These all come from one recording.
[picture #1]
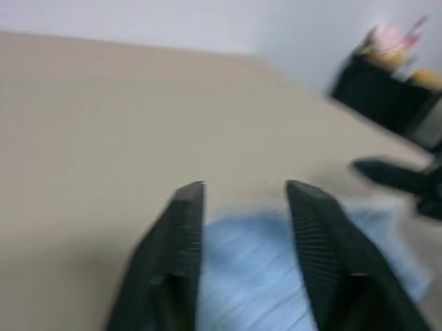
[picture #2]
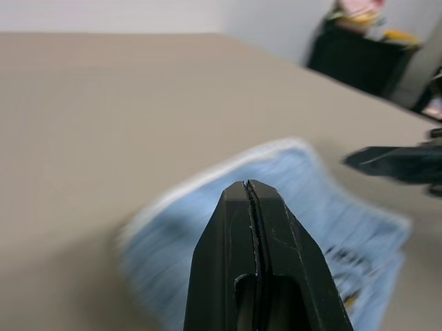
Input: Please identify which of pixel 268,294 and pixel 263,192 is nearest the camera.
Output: Pixel 268,294
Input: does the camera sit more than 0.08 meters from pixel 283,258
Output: No
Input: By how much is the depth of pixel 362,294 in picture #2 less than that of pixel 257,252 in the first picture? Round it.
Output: 0.03 meters
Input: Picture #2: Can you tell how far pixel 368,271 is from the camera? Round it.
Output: 0.19 meters
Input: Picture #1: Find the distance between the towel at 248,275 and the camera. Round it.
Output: 0.19 meters
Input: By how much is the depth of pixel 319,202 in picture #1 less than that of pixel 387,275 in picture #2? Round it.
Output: 0.11 meters
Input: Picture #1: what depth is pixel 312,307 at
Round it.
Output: 0.07 meters
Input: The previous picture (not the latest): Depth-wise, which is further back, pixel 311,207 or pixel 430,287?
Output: Pixel 430,287
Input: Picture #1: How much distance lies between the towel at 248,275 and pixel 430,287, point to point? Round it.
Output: 0.19 meters
